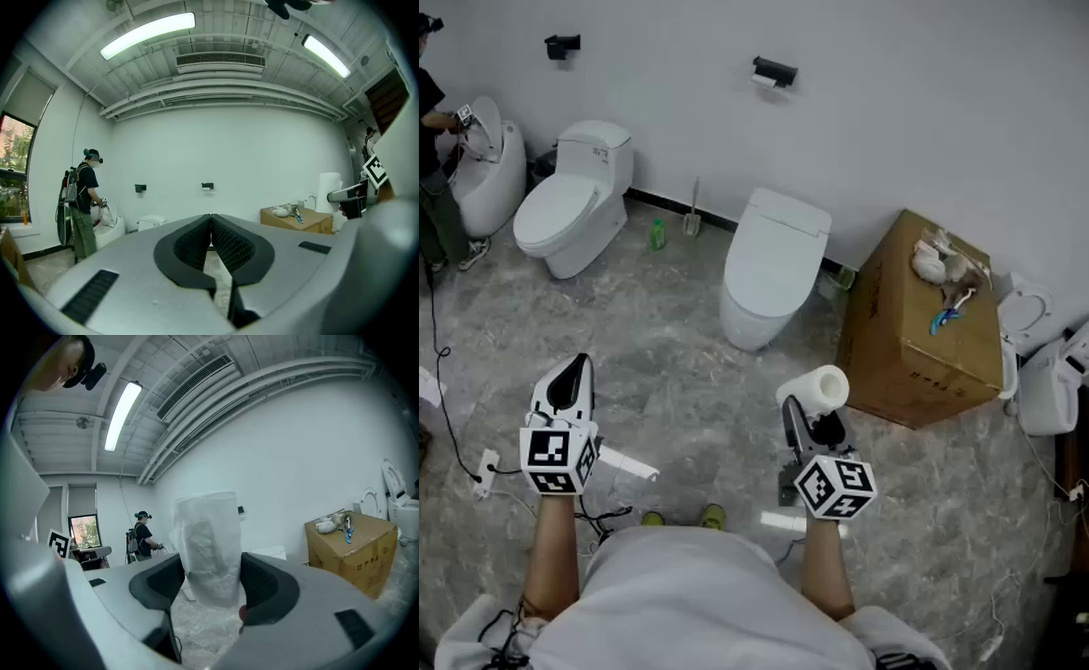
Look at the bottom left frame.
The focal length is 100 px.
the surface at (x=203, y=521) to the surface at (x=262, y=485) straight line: 1.42 m
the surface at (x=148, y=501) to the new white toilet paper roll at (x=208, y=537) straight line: 3.21 m
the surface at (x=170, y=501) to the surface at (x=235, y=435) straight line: 2.08 m
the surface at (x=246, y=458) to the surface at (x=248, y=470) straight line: 0.20 m
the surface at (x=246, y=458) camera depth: 1.37 m
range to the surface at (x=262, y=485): 1.28 m
